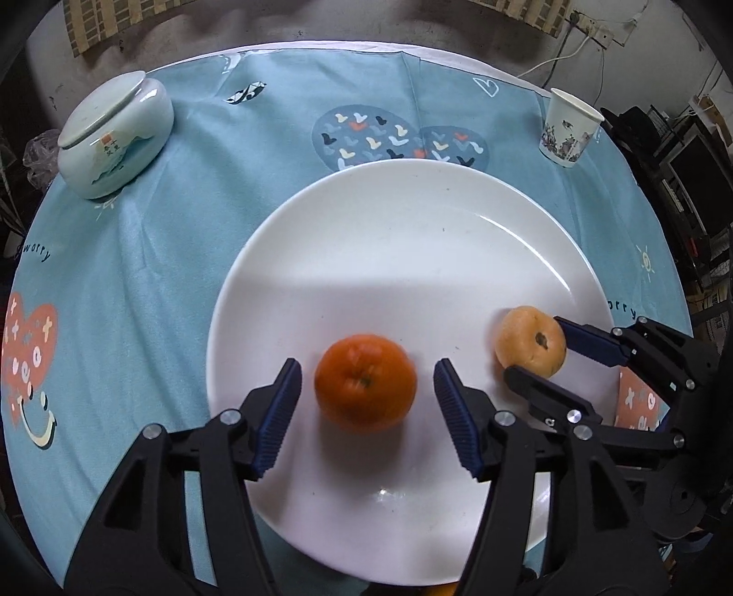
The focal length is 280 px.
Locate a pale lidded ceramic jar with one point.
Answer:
[115,133]

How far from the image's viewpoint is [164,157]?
0.629 feet

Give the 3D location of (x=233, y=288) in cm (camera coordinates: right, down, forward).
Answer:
(-6.5, -0.1, 12.7)

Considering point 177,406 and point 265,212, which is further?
point 265,212

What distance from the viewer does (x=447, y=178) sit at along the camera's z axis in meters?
0.177

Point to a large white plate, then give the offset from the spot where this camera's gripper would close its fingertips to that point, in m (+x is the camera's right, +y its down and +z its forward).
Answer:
[412, 220], offset (0.030, -0.080, 0.047)

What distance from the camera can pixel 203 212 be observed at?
0.174 metres

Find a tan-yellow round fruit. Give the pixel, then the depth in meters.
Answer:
(527, 339), 0.132 meters

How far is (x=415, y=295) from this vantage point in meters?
0.165

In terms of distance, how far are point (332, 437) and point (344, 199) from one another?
134 millimetres

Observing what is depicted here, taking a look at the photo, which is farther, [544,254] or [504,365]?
[544,254]

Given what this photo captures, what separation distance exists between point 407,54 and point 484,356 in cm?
39.5

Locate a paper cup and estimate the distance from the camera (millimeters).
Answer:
(571,129), 209 millimeters

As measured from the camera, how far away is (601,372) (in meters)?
0.142

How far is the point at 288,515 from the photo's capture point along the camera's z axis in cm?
9.4

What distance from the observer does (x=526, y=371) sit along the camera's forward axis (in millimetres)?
122

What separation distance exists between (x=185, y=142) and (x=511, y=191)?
0.285 meters

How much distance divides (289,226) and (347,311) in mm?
57

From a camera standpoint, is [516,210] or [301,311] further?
[516,210]

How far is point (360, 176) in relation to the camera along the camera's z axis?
6.43 inches

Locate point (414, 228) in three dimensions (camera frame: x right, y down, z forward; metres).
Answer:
(0.031, -0.040, 0.178)

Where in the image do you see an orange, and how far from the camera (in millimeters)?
(365, 390), 107 millimeters
